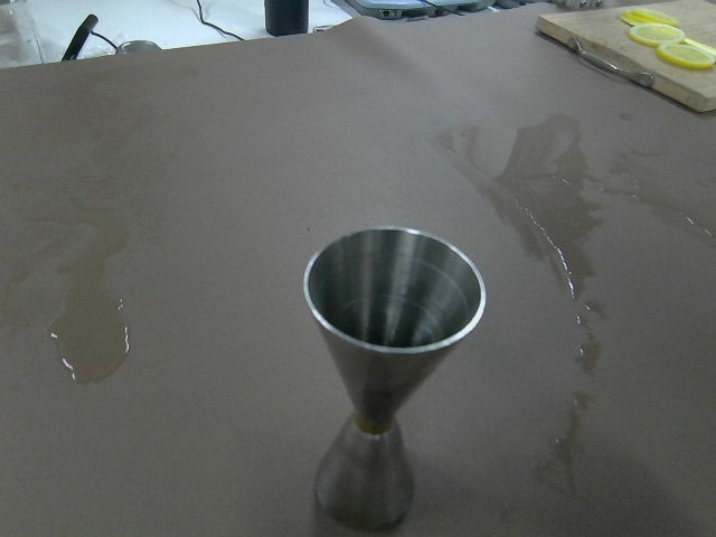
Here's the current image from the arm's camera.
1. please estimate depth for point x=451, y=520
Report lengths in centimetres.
Depth: 20.7 cm.
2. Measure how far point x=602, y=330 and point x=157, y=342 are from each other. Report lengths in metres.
approx 0.237 m
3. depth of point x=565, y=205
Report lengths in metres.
Approximately 0.374 m.
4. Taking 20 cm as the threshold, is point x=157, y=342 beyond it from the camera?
yes
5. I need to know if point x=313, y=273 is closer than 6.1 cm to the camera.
no
